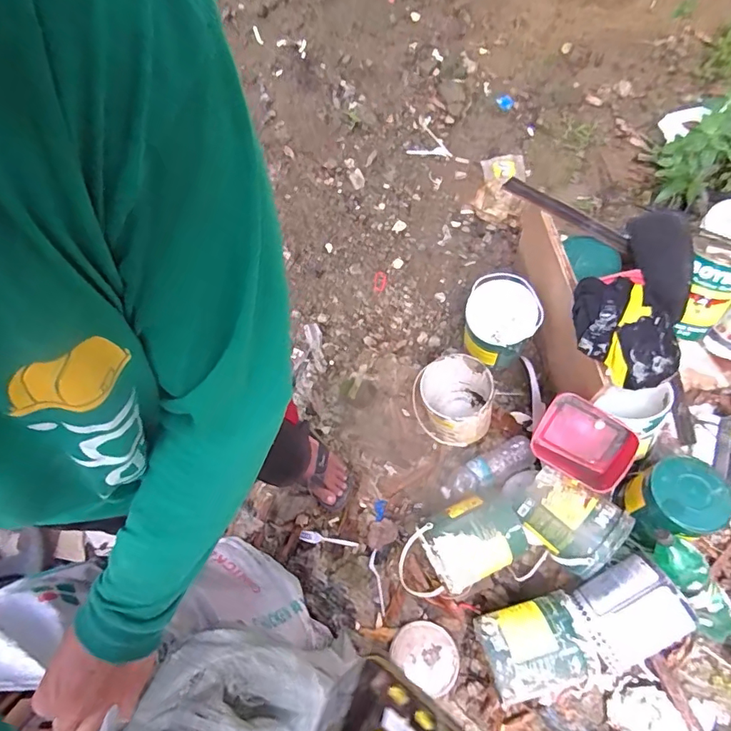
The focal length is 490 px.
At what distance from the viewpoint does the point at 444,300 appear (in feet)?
4.97

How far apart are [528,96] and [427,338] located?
3.225 feet

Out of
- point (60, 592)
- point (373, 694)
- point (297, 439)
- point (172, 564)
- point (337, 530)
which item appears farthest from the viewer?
point (337, 530)

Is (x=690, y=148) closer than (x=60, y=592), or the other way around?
(x=60, y=592)

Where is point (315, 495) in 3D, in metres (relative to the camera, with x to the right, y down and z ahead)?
(-0.132, 0.340, 1.286)

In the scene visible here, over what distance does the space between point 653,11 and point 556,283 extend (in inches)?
40.13

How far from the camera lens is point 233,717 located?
60.4 cm

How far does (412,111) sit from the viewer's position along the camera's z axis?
5.844 feet

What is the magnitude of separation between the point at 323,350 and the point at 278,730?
987 mm

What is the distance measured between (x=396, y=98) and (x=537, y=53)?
55.5 cm

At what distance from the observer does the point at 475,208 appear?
5.223 feet

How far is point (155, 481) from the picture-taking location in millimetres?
374

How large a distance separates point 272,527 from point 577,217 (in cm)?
108.0

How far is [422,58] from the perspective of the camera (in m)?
1.86

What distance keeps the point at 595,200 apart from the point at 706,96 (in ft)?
1.54

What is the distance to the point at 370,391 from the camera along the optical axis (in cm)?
142.0

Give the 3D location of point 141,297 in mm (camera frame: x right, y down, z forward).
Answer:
(-97, -30, 213)

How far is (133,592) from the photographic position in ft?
1.33

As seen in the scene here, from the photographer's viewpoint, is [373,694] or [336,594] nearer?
[373,694]

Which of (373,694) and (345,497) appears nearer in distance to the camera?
(373,694)

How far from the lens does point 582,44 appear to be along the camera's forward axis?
1.76 metres

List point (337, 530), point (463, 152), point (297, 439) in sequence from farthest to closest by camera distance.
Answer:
point (463, 152)
point (337, 530)
point (297, 439)

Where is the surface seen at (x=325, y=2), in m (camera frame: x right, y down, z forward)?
(-0.163, -1.464, 1.978)
